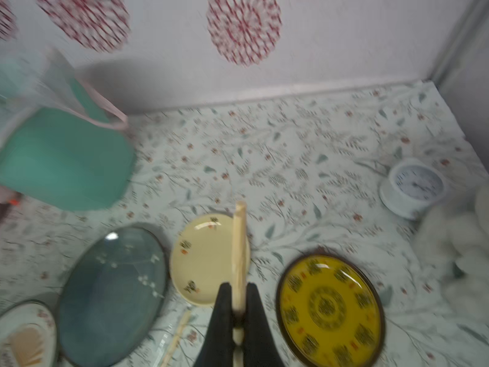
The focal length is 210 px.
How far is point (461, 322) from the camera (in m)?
0.287
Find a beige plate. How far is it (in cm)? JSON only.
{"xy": [201, 269], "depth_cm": 38.4}
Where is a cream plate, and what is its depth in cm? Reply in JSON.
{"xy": [19, 339], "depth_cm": 38.2}
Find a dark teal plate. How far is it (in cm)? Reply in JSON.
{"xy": [111, 298], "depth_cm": 38.3}
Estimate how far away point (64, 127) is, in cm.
35.8
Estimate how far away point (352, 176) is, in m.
0.424
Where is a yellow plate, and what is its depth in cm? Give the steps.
Position in the image: (329, 310)
Opposite edges: (276, 310), (382, 310)
Size in pixels = 382 - 276 = 106 px
Actual size ≈ 15.6 cm
Depth = focal length · actual size / size in pixels = 210 · 15.6 / 106 = 30.9 cm
